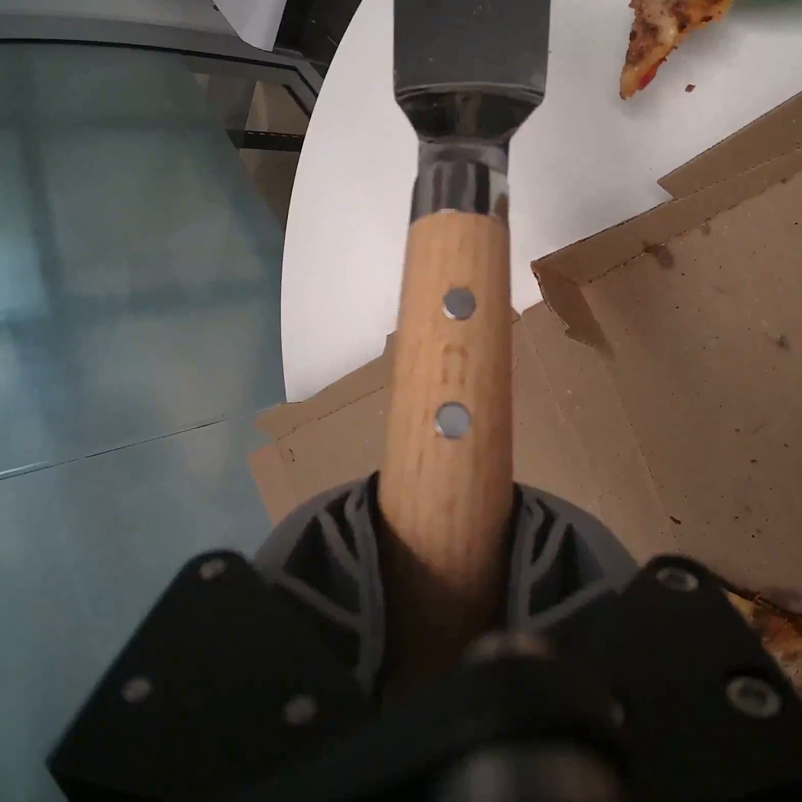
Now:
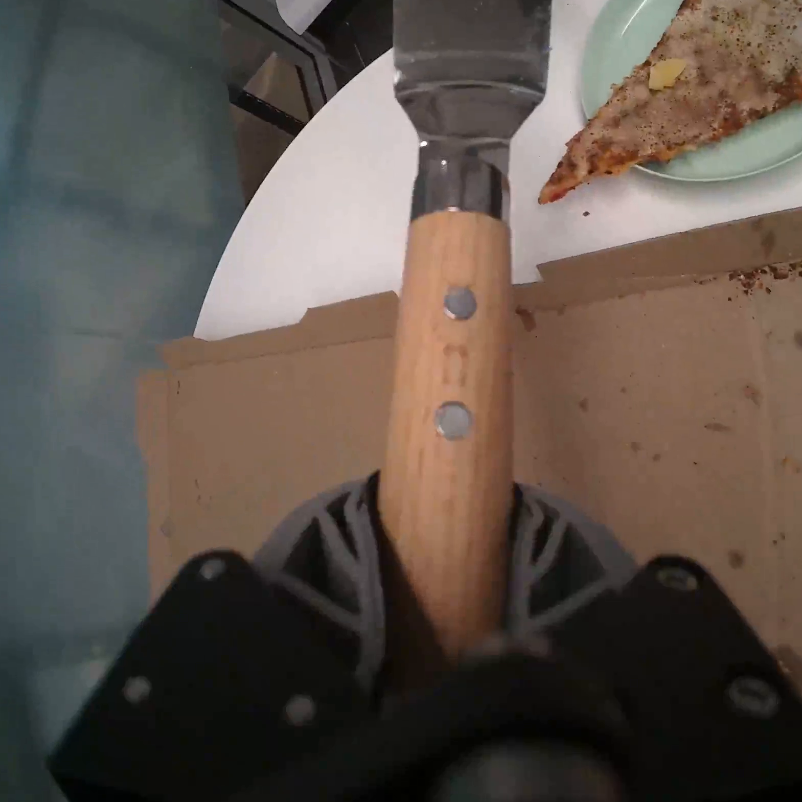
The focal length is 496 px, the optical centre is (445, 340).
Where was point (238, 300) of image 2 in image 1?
[318, 344]
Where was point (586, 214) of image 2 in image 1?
[690, 89]
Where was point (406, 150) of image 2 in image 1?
hidden
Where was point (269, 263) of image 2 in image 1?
[329, 297]
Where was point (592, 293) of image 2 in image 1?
[746, 189]
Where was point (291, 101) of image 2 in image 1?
[292, 121]
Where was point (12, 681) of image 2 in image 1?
hidden
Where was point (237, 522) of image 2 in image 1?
hidden
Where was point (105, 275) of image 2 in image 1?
[185, 365]
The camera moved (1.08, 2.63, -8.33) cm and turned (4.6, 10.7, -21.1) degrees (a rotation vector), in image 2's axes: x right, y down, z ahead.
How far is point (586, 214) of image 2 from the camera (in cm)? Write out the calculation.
In image 1: (690, 89)
Lens distortion: too large to triangulate
Depth: about 34.3 cm
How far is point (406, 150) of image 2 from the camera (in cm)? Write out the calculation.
In image 1: hidden, so can't triangulate
Depth: about 45.3 cm
